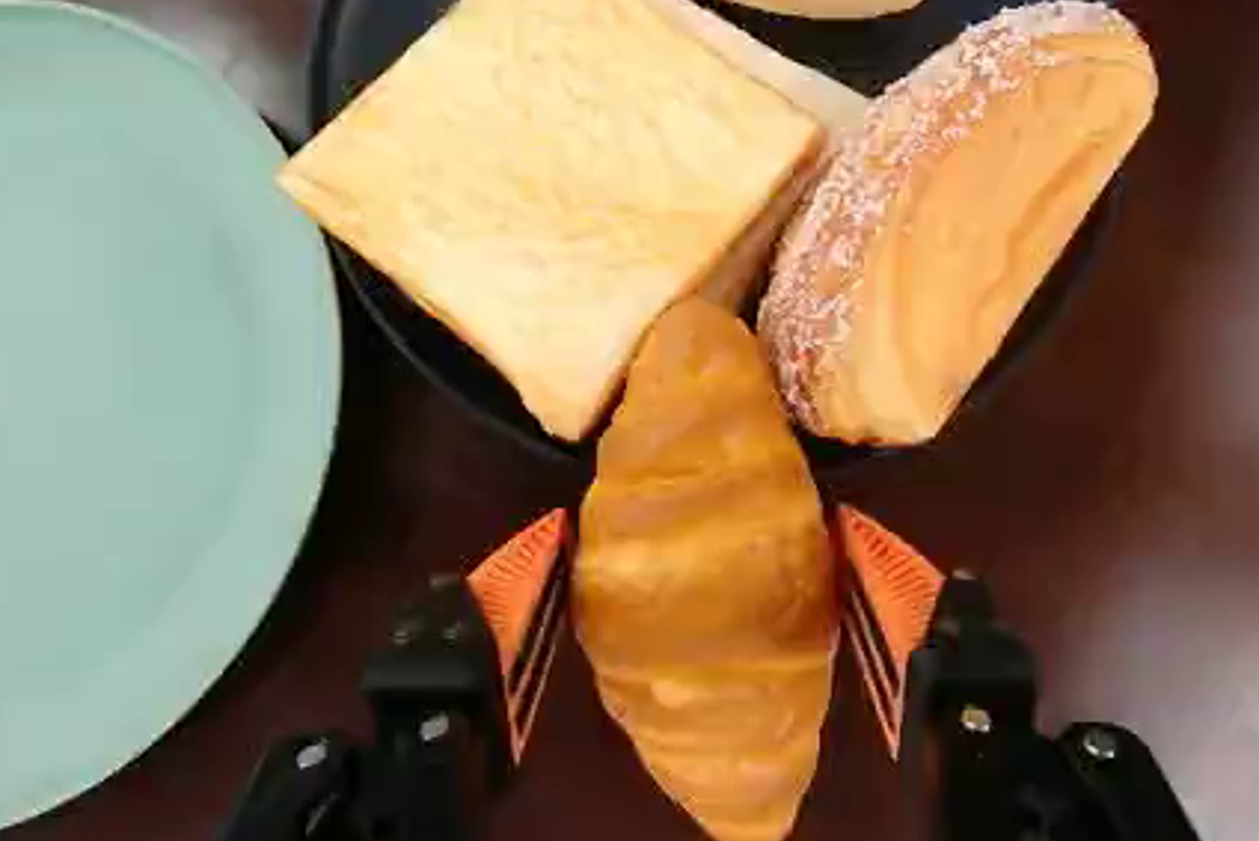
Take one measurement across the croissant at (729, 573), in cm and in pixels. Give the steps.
Actual size ≈ 6.1 cm
Edges: (571, 573), (835, 573)
Size in the image = 835 − 571 = 264 px
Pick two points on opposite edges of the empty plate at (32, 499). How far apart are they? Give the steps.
Actual size ≈ 25.3 cm
Edges: (32, 1), (32, 818)
Size in the image = 818 − 1 = 817 px
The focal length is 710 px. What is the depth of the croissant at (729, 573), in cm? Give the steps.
Depth = focal length × actual size / size in the image = 710 × 6.1 / 264 = 16.4 cm
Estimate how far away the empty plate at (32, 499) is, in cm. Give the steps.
Depth = focal length × actual size / size in the image = 710 × 25.3 / 817 = 22.0 cm
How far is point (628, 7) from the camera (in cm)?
20.2
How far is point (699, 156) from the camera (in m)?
0.196
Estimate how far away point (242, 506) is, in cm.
21.2
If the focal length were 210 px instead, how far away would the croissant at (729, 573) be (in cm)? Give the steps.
Depth = focal length × actual size / size in the image = 210 × 6.1 / 264 = 4.9 cm
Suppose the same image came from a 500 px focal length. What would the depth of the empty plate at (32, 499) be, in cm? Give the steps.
Depth = focal length × actual size / size in the image = 500 × 25.3 / 817 = 15.5 cm
